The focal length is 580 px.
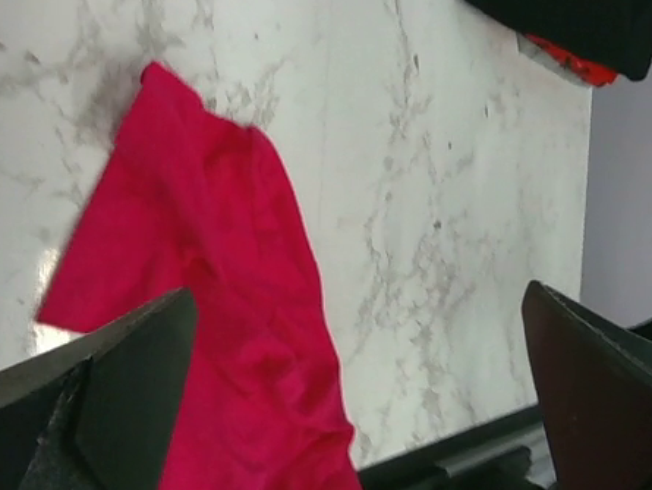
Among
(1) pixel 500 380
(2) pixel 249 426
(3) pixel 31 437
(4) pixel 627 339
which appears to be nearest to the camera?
(3) pixel 31 437

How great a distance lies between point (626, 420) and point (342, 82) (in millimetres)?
424

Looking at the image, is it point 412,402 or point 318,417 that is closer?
point 318,417

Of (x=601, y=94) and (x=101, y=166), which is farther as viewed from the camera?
(x=601, y=94)

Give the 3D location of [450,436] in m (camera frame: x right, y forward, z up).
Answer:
(0.137, 0.624, -0.209)

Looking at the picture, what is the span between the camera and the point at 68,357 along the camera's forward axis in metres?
0.099

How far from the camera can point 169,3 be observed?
1.223ft

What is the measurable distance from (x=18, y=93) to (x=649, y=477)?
342 mm

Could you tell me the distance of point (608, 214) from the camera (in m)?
0.842

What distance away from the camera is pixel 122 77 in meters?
0.357

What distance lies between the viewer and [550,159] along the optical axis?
733 millimetres

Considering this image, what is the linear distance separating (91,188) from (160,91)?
71 millimetres

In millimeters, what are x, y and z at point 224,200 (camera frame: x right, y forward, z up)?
(-68, 395, 31)

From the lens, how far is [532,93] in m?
0.692

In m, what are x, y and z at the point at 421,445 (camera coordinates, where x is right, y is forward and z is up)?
(0.099, 0.589, -0.206)

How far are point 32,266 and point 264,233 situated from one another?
0.487 ft

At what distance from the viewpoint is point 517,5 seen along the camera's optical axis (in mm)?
574

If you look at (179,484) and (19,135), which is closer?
(19,135)

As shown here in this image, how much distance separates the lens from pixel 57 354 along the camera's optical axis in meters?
0.101

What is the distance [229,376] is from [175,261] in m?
0.086

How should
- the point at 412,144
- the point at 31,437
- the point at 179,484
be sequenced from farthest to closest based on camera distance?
the point at 412,144
the point at 179,484
the point at 31,437

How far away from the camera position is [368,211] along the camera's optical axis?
511 millimetres

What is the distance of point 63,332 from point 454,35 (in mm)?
454
